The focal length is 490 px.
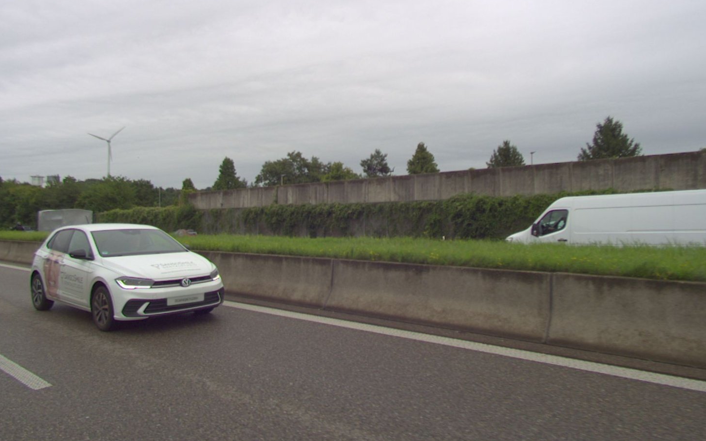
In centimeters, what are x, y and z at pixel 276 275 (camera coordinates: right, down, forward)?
(-142, 99, 896)

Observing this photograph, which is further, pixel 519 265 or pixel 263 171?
pixel 263 171

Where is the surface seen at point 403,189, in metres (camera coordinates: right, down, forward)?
(4.32, -2.66, 42.29)

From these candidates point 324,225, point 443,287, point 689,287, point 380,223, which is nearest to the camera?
point 689,287

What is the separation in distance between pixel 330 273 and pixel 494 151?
161 feet

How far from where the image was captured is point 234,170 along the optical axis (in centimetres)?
6466

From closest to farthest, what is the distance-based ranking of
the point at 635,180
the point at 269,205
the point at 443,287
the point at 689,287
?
1. the point at 689,287
2. the point at 443,287
3. the point at 635,180
4. the point at 269,205

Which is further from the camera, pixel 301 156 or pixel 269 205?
pixel 301 156

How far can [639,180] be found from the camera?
1226 inches

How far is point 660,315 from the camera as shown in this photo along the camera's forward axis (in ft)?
17.1

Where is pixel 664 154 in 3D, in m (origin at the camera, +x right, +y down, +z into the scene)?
(19.01, -3.97, 30.39)

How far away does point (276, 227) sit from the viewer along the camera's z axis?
51363 mm

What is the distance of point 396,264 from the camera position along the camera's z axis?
24.0 ft

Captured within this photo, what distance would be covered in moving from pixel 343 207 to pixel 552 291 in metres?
39.7

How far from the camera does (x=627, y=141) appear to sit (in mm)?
46357

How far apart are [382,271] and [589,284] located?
9.47 feet

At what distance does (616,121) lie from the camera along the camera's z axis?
157 feet

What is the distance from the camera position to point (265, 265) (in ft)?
29.9

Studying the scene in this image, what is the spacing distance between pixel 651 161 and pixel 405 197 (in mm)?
18045

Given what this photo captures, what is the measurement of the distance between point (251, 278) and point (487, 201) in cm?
2958

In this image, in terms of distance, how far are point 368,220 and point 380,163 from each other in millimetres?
21784

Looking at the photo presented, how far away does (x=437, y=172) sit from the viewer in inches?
1743

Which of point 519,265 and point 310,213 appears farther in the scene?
point 310,213
